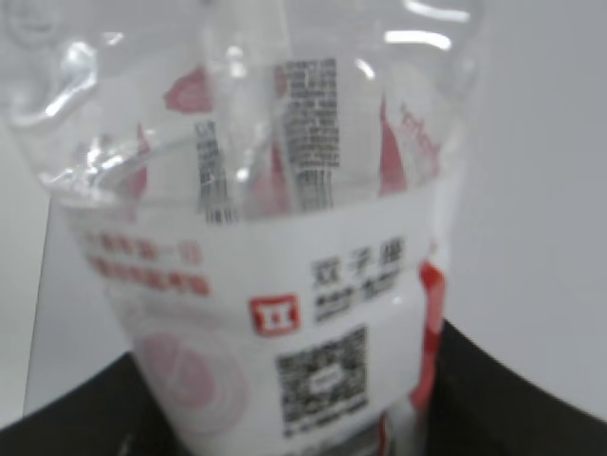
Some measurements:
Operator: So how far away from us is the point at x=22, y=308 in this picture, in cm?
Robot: 34.5cm.
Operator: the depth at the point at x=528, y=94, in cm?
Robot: 35.7cm.
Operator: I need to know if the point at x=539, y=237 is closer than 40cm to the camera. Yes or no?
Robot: Yes.
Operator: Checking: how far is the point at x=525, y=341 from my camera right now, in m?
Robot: 0.301m.
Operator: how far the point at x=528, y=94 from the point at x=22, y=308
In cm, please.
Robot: 41.0cm.
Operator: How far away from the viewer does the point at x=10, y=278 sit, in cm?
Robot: 33.7cm.
